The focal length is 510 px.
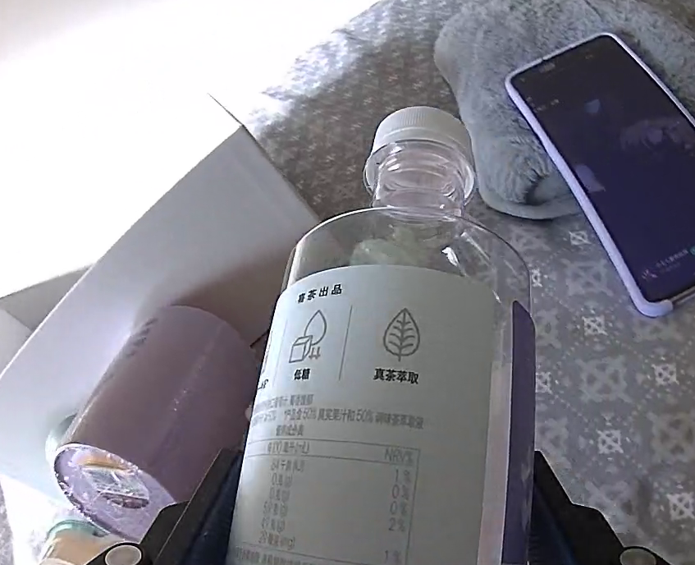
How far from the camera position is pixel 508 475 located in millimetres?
83

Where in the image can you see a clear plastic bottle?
(374,467)

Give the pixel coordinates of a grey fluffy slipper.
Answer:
(541, 12)

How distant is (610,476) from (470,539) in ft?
0.400

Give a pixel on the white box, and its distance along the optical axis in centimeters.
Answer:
(127, 314), 27.8 centimeters

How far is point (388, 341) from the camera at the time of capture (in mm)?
89

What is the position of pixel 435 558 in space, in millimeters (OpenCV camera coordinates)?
(14, 45, 73)

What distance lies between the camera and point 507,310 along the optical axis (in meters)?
0.099

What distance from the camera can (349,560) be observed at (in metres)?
0.073

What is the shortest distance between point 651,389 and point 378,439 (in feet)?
0.495

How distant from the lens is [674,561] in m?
0.127

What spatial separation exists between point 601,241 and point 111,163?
44.45 inches

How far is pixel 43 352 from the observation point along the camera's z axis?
262 millimetres

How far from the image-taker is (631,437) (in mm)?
167

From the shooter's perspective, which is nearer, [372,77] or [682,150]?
[682,150]

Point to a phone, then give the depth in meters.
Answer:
(638, 181), 0.214 meters

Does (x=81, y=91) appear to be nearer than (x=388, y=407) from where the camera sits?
No

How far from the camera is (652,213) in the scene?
0.673ft

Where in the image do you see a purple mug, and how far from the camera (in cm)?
(162, 401), 21.9 cm

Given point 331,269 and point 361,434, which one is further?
point 331,269

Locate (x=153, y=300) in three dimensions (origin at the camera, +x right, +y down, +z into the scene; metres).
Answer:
(-0.114, 0.009, 0.282)

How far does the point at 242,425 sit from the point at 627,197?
0.748 feet
